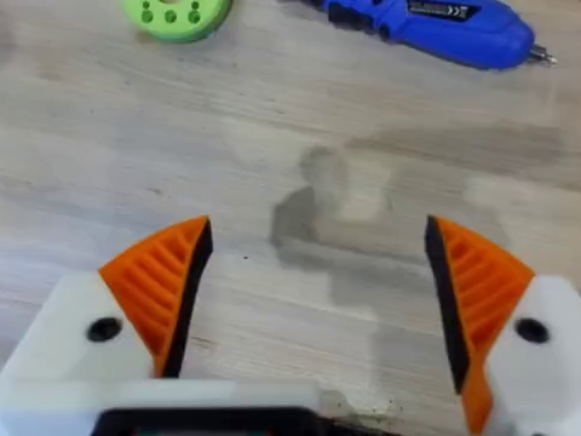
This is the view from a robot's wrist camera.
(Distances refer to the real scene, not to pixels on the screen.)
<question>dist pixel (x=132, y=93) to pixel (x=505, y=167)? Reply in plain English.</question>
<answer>The distance separating pixel (x=132, y=93) and pixel (x=505, y=167) is roughly 321 millimetres.</answer>
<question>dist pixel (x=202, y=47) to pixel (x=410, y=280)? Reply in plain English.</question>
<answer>The distance separating pixel (x=202, y=47) and pixel (x=410, y=280) is roughly 265 millimetres.</answer>
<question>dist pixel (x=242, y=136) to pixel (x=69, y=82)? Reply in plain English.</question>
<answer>The distance separating pixel (x=242, y=136) and pixel (x=69, y=82) is roughly 158 millimetres.</answer>
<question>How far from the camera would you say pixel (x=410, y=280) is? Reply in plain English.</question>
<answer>The depth at pixel (x=410, y=280) is 379 millimetres.</answer>
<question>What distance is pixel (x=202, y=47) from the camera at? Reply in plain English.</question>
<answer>Relative to the camera, pixel (x=202, y=47) sits at a depth of 373 millimetres.</answer>
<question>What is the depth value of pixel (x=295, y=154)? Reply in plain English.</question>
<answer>From the lens, pixel (x=295, y=154) is about 376 millimetres away.</answer>
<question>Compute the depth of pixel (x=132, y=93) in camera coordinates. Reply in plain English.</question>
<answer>Measured from the camera, pixel (x=132, y=93) is 386 millimetres away.</answer>
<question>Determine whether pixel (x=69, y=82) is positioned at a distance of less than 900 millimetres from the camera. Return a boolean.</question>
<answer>true</answer>
